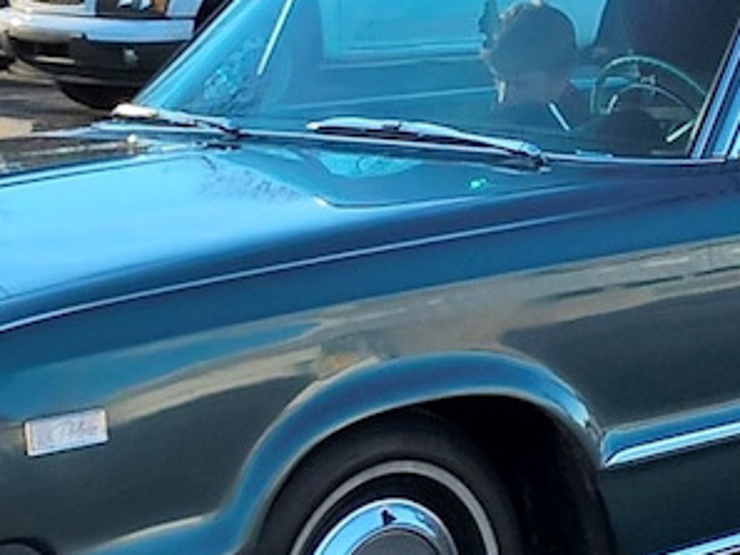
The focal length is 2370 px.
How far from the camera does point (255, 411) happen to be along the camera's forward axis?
384cm

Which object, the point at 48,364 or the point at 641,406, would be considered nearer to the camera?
the point at 48,364

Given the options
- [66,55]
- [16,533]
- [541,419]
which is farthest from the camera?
[66,55]

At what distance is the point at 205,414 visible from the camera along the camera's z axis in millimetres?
3778

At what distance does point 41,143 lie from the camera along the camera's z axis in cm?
532

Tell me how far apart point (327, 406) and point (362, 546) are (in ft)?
1.08

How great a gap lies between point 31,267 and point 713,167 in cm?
146

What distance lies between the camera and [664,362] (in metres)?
4.41

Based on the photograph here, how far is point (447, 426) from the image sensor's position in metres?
4.27

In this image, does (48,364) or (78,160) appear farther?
(78,160)

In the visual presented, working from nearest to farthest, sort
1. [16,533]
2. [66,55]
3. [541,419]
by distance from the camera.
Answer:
1. [16,533]
2. [541,419]
3. [66,55]

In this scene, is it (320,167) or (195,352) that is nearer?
(195,352)

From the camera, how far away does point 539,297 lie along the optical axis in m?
4.24

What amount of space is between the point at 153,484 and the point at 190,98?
1912mm

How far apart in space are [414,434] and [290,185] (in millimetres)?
636

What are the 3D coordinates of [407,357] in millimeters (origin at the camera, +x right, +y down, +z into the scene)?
(64, 136, 4042)

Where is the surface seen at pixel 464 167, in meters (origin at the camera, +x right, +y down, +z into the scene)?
(0.19, -0.22, 4.69)

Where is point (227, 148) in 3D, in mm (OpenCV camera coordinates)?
(-298, -273, 5021)

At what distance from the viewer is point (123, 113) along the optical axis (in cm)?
555

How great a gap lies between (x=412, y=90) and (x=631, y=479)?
1.12 meters

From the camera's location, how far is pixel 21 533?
3.58m

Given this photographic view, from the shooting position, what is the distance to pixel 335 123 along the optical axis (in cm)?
504

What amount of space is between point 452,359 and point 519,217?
36 cm
